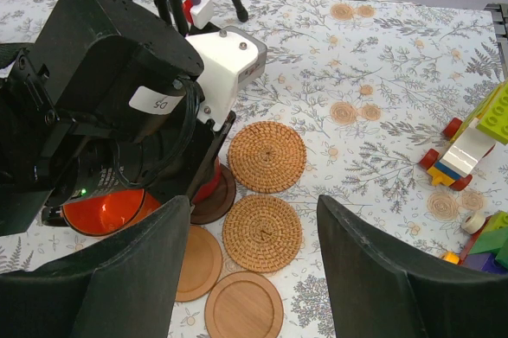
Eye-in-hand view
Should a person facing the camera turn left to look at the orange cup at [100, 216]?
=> no
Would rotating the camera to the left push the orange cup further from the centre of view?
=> no
